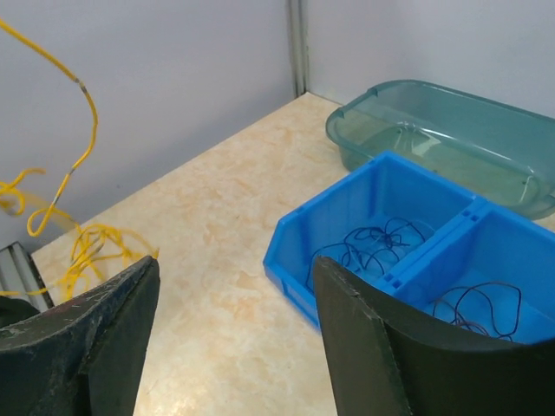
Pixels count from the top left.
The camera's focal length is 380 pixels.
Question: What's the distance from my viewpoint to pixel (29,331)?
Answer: 0.072 m.

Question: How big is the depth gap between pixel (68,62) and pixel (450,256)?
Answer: 0.139 m.

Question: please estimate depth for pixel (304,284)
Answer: 0.534 m.

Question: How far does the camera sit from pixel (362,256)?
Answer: 0.558 m.

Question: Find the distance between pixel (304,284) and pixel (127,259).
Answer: 0.298 m.

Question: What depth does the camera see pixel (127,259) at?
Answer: 0.606 m.

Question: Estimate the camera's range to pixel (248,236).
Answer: 0.615 m.

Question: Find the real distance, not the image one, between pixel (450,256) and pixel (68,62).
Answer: 0.629 m.

